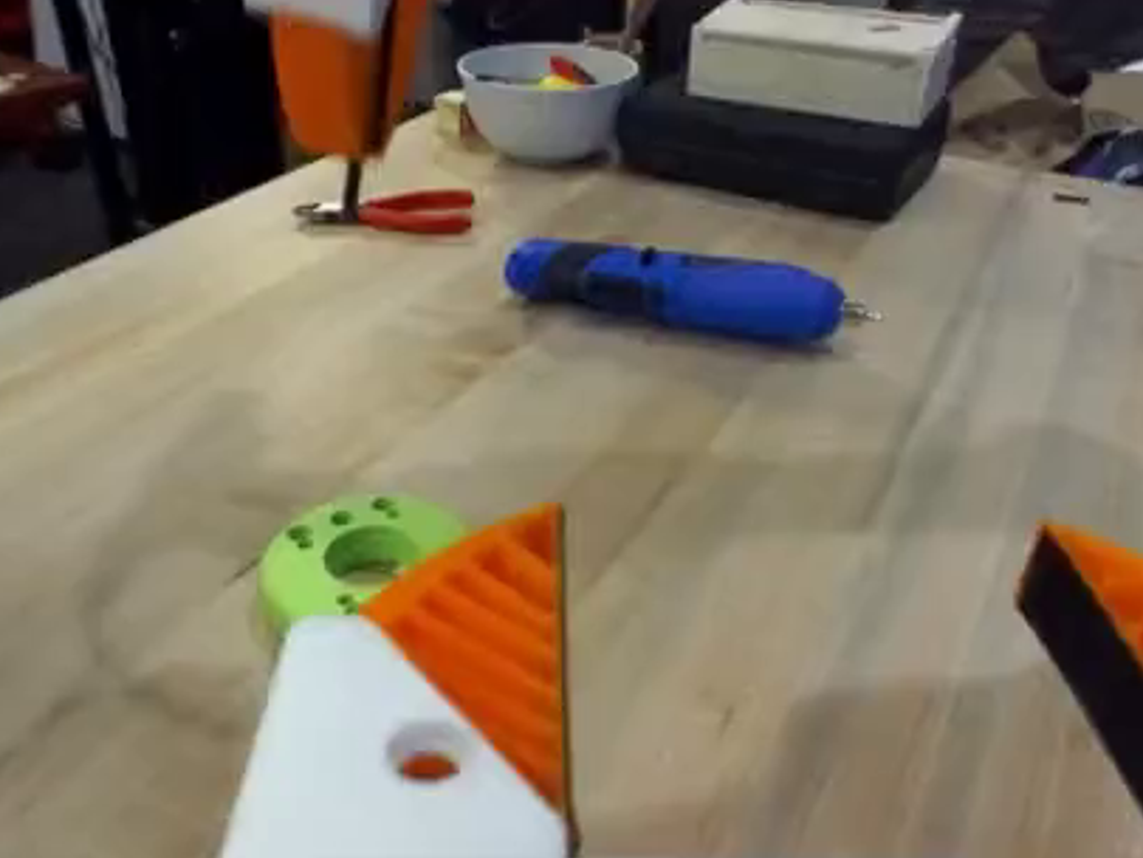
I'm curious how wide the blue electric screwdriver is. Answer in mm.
43 millimetres
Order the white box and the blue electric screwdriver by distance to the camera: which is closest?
The blue electric screwdriver
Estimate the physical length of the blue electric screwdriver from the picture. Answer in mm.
234 millimetres
